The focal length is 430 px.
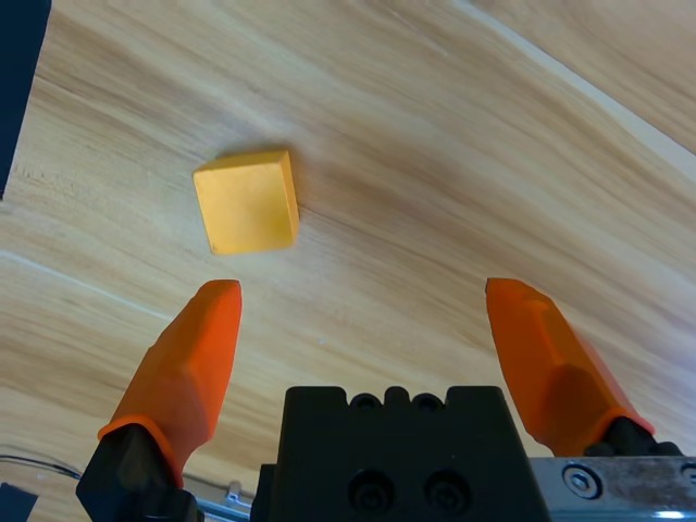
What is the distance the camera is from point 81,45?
0.194 m

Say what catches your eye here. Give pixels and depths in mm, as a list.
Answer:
- yellow cube [248, 200]: 185 mm

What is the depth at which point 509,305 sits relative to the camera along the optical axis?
0.131m

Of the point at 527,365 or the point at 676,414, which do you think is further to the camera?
the point at 676,414

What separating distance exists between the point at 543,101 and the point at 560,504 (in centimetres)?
20.0

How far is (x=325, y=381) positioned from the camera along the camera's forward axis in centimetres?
27.3

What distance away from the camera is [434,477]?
0.067 metres

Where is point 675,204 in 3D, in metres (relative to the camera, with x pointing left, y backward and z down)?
(-0.187, -0.240, -0.037)

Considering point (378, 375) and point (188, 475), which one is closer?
point (378, 375)

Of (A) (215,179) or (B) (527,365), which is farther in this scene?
(A) (215,179)

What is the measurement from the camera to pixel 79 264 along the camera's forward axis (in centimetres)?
23.4

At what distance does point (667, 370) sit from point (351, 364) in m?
0.215

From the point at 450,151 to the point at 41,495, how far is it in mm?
356

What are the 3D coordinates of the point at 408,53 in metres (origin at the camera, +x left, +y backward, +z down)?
(-0.029, -0.202, -0.103)

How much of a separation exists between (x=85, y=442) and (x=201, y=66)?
25.0 centimetres

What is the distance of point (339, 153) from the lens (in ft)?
0.718

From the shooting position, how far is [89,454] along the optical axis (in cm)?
28.6

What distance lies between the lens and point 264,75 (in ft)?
0.666
